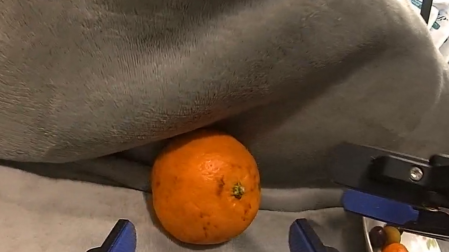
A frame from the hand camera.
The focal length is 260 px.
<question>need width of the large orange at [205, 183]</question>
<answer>2.6 inches</answer>
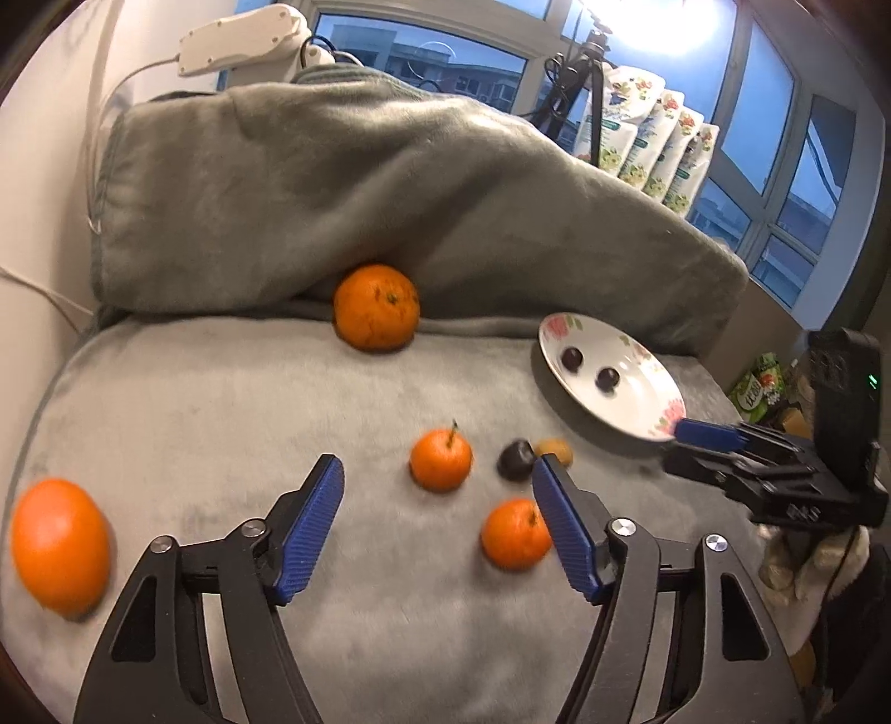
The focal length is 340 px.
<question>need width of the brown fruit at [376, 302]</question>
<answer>2.7 inches</answer>
